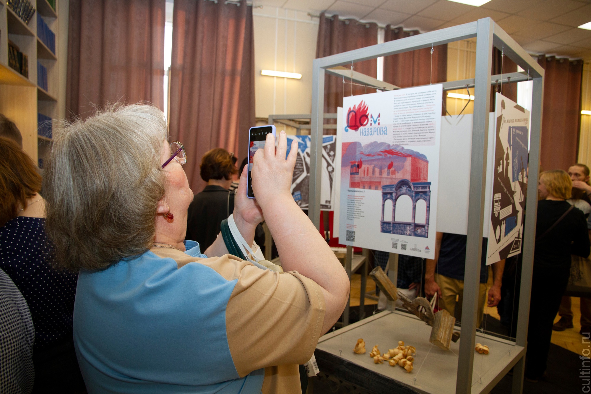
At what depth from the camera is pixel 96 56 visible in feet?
13.2

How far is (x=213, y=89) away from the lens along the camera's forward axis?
4.55 meters

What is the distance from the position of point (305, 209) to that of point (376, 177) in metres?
2.30

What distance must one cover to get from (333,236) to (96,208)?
5.26ft

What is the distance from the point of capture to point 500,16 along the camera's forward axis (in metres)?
4.73

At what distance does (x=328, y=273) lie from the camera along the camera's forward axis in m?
0.64

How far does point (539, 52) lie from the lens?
19.9ft

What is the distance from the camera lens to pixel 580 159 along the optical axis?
645 cm

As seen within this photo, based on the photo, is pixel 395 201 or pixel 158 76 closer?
pixel 395 201

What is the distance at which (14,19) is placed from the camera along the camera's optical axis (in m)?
2.54

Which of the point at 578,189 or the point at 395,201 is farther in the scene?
the point at 578,189

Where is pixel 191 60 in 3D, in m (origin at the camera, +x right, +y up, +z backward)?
(-1.34, 1.75, -4.45)

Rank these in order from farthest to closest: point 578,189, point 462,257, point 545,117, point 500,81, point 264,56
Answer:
1. point 545,117
2. point 264,56
3. point 578,189
4. point 462,257
5. point 500,81

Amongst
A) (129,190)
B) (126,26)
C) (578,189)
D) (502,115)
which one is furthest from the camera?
(126,26)

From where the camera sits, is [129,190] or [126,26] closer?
[129,190]

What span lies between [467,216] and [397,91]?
0.62m

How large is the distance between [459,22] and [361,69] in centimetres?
156

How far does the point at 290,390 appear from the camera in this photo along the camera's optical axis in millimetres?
749

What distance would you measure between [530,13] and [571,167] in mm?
2333

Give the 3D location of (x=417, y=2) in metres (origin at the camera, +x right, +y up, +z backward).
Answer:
(1.58, 2.51, -4.48)

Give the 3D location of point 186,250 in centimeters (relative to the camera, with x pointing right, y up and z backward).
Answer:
(-26, -13, -82)

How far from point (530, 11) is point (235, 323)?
18.8 feet

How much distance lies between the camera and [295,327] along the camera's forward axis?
600mm
